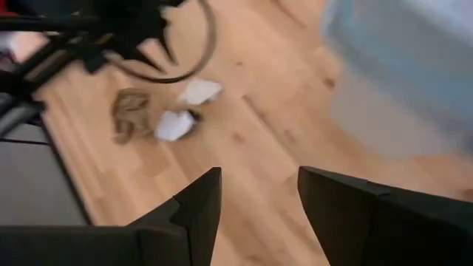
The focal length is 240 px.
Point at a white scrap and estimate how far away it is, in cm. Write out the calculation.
Location: (202, 91)
Edge pixels: (183, 91), (219, 91)
Size in the image = 219 - 183 = 36 px
Real size ≈ 6.8 cm
Depth = focal length * real size / size in the image = 240 * 6.8 / 36 = 45.3 cm
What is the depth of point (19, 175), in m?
0.503
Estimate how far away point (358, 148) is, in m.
0.391
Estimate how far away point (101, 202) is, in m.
0.454
